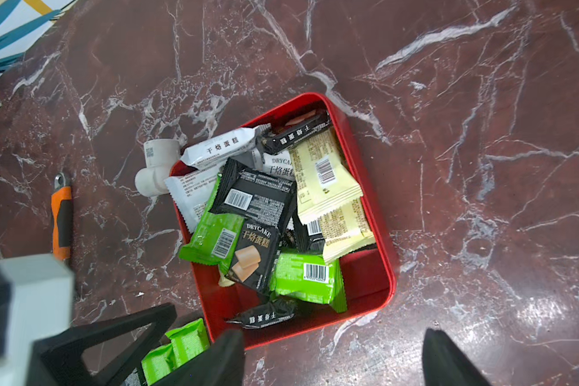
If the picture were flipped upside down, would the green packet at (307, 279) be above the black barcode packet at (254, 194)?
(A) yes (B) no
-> A
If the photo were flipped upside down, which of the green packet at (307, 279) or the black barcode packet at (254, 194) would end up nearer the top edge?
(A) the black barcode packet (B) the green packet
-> B
